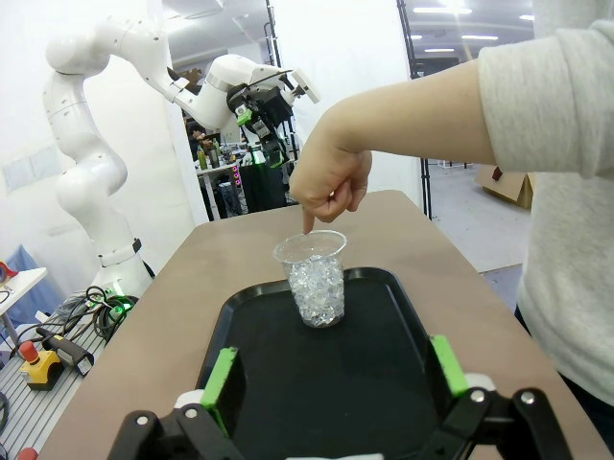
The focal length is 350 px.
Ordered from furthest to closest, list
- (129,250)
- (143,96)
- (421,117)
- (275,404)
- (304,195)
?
(143,96), (129,250), (304,195), (275,404), (421,117)

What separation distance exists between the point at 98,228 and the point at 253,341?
1.867 ft

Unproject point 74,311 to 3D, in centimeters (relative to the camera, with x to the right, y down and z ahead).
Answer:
(-62.9, 19.7, 82.2)

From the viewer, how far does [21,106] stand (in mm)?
1654

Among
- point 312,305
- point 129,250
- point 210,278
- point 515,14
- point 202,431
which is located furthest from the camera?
point 515,14

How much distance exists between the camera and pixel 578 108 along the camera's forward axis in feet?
0.53

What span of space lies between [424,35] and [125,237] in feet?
17.04

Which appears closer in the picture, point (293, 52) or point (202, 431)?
point (202, 431)

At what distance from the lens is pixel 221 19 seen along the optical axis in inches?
165.98

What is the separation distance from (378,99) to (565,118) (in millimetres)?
152

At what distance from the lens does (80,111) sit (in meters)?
0.68

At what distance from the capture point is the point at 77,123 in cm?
67.5

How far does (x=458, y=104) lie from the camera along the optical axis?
0.22 m

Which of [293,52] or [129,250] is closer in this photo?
[129,250]

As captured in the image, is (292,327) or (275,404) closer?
(275,404)

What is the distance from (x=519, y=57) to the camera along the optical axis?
18.6 centimetres

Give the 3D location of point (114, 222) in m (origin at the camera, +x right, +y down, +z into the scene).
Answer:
(-0.461, -0.046, 0.788)

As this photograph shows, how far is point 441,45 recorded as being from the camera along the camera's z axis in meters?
4.39

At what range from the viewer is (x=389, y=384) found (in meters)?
0.31

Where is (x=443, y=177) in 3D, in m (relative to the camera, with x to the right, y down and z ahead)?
(1.848, -0.816, 4.194)

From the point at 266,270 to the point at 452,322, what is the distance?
344mm

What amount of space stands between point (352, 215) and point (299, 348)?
0.44 metres

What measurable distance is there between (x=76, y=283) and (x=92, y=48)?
2049 millimetres
